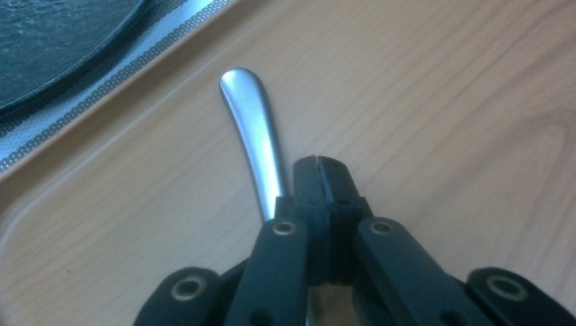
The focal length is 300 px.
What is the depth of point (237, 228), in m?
0.111
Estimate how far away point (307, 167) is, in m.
0.094
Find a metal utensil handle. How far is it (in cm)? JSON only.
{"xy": [254, 139], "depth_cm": 12.1}
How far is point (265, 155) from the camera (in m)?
0.118
